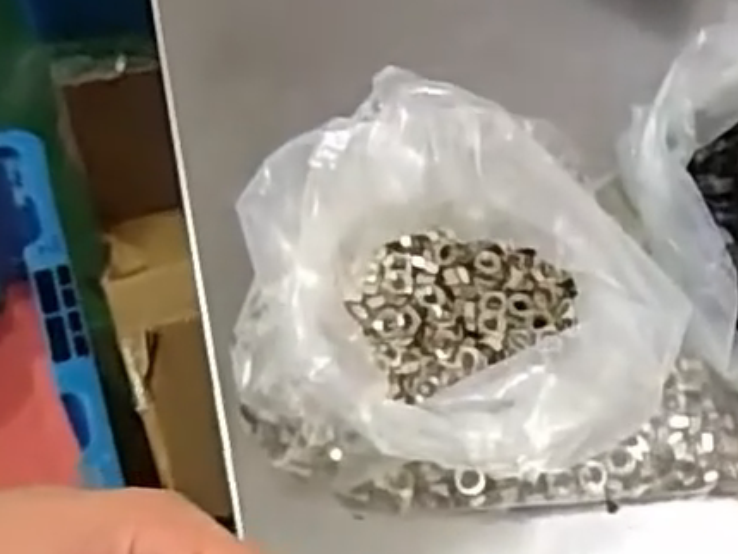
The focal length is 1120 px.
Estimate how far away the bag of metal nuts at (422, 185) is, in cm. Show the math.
Edges: (240, 309), (690, 309)
Physical size ~ 14.3 cm
Apparent size = 690 - 240 = 450 px
Distance from the camera = focal length * physical size / apparent size = 1120 * 14.3 / 450 = 35.6 cm
